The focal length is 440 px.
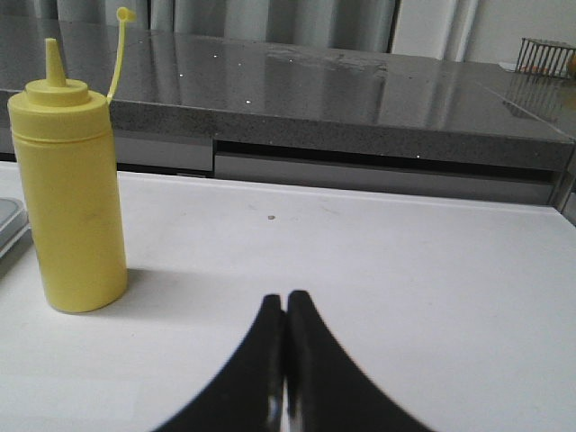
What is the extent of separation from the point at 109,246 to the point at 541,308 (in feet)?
1.244

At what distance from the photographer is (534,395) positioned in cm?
31.8

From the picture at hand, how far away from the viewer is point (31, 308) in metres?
0.349

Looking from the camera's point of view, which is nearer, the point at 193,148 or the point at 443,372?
the point at 443,372

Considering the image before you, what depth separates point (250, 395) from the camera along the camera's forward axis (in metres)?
0.070

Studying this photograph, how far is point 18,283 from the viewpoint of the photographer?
1.227ft

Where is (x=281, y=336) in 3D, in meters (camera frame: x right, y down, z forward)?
(-0.001, 0.027, 0.090)

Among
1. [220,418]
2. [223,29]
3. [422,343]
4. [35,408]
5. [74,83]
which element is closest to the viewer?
[220,418]

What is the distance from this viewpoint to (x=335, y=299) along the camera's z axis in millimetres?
395

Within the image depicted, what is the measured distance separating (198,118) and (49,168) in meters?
0.271

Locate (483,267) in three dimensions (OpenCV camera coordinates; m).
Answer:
(0.204, 0.064, 0.459)

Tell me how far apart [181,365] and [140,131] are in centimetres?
33.3

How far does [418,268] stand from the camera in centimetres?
44.6

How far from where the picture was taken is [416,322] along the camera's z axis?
0.375 metres

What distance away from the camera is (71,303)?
0.342 metres

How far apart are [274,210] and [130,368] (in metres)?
0.264

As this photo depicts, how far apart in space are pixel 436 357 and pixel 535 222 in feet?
1.010

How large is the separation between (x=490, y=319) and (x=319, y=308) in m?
0.149

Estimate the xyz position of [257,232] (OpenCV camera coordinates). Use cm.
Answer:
(-3.0, 2.9, 48.2)

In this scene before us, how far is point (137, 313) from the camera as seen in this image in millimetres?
355

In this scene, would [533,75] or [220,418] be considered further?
[533,75]

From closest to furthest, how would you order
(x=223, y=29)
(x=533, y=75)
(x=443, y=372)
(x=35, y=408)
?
(x=35, y=408) < (x=443, y=372) < (x=533, y=75) < (x=223, y=29)

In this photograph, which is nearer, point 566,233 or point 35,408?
point 35,408
